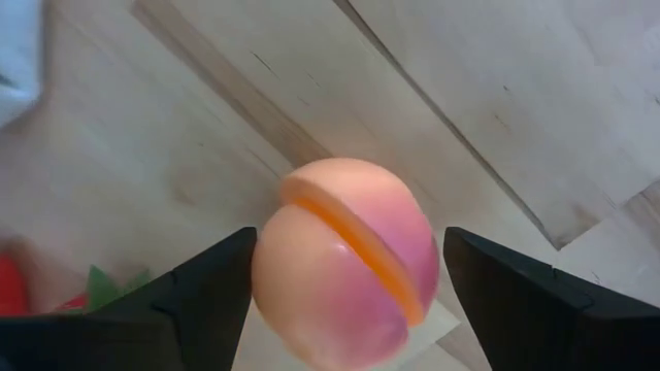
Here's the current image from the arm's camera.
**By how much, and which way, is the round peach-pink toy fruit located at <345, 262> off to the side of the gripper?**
Around 0.6cm left.

